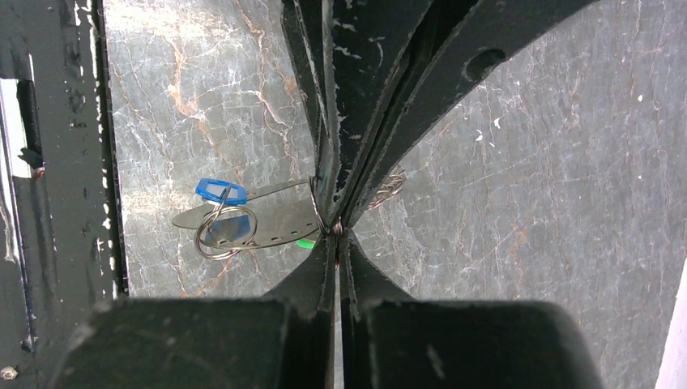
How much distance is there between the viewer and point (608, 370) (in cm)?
49.4

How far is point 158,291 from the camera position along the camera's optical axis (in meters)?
0.298

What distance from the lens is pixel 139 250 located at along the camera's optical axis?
287 mm

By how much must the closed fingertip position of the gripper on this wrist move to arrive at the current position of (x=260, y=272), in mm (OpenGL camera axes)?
(-73, -54, -171)

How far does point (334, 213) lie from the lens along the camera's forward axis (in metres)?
0.122

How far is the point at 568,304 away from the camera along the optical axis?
1.456 feet

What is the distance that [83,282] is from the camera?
0.279 m

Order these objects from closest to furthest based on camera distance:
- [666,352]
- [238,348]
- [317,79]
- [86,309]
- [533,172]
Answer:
[238,348], [317,79], [86,309], [533,172], [666,352]

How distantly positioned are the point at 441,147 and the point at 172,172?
0.246 meters

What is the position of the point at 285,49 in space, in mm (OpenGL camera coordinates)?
(-46, 121, -289)

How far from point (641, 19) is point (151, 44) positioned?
0.500 metres

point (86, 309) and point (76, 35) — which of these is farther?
point (86, 309)

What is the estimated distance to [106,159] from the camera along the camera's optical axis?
0.878 ft

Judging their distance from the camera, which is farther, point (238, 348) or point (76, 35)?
point (76, 35)

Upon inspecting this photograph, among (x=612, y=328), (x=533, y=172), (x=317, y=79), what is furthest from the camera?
(x=612, y=328)

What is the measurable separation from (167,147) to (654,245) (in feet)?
1.976

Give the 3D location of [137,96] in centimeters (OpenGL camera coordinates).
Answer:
(-15.6, 7.5, -26.5)

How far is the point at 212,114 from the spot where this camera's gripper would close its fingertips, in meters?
0.188

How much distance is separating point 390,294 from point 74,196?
0.285 m

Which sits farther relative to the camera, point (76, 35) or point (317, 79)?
point (76, 35)

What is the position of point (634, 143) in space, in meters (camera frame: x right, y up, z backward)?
(0.357, 0.064, -0.422)

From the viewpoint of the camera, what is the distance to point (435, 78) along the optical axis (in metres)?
0.077

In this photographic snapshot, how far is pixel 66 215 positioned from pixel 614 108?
1.827 ft

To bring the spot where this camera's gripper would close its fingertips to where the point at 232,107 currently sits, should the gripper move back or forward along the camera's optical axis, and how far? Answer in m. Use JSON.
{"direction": "forward", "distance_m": 0.137}

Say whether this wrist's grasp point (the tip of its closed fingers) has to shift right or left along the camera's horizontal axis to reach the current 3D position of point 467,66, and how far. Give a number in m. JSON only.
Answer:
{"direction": "right", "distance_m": 0.029}

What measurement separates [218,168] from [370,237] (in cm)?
15.5

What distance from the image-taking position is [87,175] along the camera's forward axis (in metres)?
0.266
